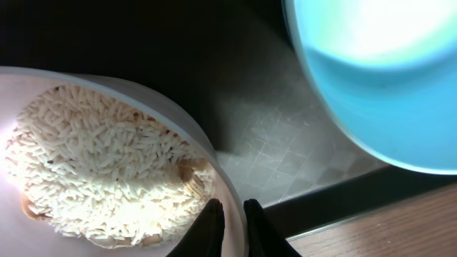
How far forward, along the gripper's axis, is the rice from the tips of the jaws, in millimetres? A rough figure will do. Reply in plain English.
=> The rice: 16 mm.
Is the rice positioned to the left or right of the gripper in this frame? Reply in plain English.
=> Left, I think.
